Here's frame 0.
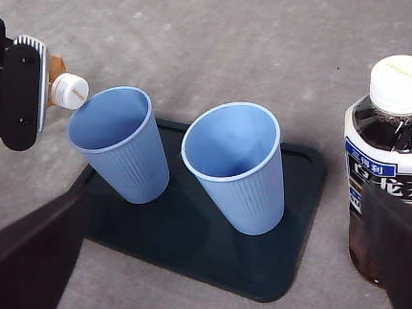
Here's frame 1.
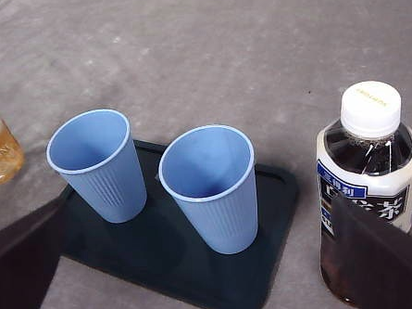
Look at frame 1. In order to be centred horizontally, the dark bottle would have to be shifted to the left.
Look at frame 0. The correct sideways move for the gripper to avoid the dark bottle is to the left.
